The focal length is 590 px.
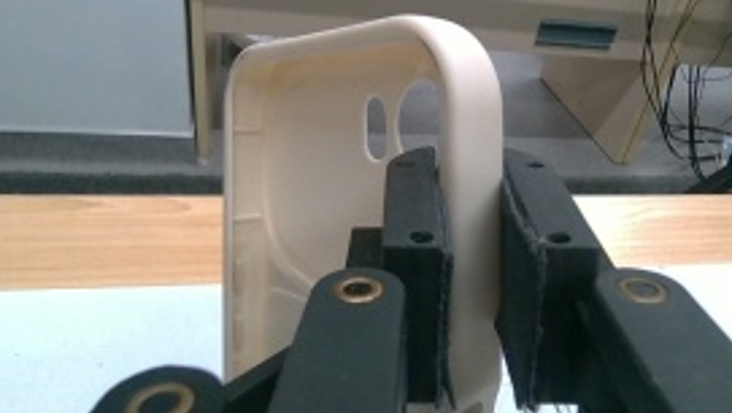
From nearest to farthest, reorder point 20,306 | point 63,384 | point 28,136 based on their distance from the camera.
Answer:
point 63,384 < point 20,306 < point 28,136

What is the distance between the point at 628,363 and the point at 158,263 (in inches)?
11.78

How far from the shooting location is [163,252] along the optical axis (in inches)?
13.13

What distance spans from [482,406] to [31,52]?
136.5cm

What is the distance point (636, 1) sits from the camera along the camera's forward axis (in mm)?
1364

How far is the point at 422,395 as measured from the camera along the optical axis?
8.5cm

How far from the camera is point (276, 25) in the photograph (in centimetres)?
130.7

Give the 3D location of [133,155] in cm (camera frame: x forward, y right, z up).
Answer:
(137.9, -53.1, 12.0)

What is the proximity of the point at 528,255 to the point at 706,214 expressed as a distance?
1.380ft

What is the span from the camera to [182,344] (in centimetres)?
26.5

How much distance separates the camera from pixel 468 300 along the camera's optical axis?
0.320ft

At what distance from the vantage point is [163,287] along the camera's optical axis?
29.0 centimetres

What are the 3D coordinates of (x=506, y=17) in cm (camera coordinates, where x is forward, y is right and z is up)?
(136.3, 33.9, 45.5)

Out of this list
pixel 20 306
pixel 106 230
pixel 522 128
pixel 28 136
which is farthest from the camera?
pixel 522 128

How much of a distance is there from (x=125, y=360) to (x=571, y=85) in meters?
1.886

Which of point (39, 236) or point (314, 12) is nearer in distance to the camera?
point (39, 236)

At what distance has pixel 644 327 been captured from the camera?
64 millimetres

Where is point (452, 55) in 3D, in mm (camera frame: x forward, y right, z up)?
(95, 14, 25)

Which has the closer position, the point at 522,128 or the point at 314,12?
the point at 314,12

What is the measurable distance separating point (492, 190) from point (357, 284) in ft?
0.103

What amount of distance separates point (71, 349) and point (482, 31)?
129.2 centimetres

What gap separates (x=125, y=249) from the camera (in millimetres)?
334

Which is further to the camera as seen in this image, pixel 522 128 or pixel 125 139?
pixel 522 128
